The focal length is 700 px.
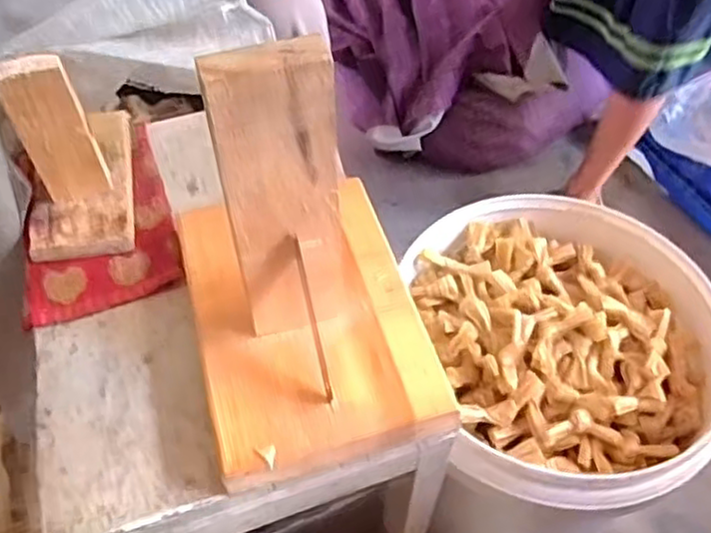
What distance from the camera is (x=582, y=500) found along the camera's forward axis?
0.527 m

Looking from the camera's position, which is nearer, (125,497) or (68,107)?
(125,497)

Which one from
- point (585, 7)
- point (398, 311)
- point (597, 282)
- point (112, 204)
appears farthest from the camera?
point (585, 7)

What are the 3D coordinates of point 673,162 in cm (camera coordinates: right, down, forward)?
(52.9, -17.4, 116.6)

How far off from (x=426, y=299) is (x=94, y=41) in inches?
14.13

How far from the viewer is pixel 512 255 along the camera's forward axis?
66.8 cm

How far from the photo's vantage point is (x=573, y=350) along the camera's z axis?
0.597 m

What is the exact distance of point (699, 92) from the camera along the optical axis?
1.179m

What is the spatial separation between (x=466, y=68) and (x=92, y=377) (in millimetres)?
790

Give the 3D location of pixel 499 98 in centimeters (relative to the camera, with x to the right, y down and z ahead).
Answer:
(22.1, -25.8, 107.3)

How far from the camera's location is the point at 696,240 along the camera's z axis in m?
1.118

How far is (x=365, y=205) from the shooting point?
51.0cm

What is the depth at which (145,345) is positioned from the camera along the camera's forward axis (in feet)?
1.523

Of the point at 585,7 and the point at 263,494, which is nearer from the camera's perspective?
the point at 263,494

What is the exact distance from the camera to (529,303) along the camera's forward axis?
2.039ft

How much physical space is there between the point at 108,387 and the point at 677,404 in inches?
17.92

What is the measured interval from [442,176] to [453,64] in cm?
22.4

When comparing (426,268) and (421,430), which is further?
(426,268)

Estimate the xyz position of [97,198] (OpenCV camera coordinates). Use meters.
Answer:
(-0.196, -0.052, 0.528)

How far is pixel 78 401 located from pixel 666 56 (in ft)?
2.707

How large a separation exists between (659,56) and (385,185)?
49.3 centimetres

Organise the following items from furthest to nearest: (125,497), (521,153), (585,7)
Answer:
(521,153)
(585,7)
(125,497)

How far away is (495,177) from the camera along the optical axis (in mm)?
1211
